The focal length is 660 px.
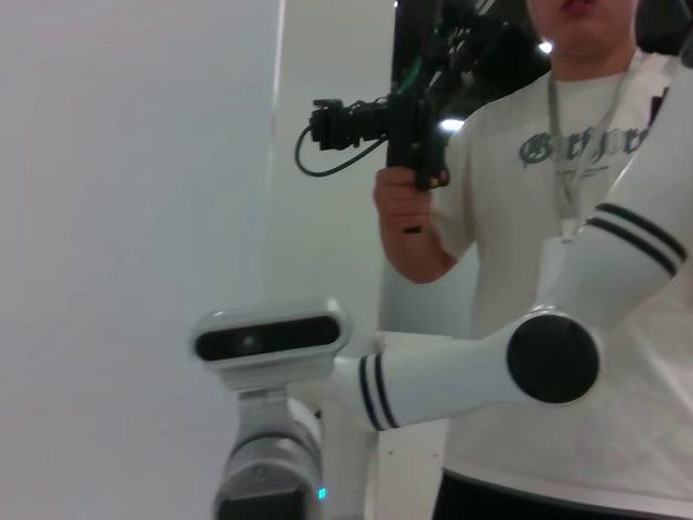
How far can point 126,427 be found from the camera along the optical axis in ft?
2.367

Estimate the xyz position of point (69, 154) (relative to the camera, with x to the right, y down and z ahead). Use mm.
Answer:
(-298, -121, 736)

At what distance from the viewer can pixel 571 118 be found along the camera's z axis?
0.907 metres

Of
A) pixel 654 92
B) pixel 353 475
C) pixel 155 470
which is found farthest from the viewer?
pixel 353 475

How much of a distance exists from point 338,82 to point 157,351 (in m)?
1.313

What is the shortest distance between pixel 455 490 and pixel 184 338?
477 mm

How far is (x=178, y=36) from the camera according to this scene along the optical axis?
0.769 metres

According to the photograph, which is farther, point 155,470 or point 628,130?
point 628,130

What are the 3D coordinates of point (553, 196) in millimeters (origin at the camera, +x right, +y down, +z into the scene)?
(290, -90, 898)

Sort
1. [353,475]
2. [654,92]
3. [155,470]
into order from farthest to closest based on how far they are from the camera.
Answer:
[353,475]
[654,92]
[155,470]

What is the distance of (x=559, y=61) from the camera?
92.7 centimetres

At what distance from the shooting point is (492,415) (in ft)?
3.001

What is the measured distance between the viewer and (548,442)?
0.840 metres

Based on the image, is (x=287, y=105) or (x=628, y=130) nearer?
(x=628, y=130)

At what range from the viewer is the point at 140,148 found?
0.750 m

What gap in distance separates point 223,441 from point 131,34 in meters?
0.473

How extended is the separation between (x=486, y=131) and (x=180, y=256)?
1.712 ft

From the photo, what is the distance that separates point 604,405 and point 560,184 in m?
0.294

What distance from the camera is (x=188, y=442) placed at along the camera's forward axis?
2.399 feet

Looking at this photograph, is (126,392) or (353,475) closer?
(126,392)

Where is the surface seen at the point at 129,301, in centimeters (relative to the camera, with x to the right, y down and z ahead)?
(-23.3, 4.3, 73.4)

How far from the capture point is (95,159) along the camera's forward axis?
740 mm

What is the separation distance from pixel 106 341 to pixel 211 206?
0.619 ft
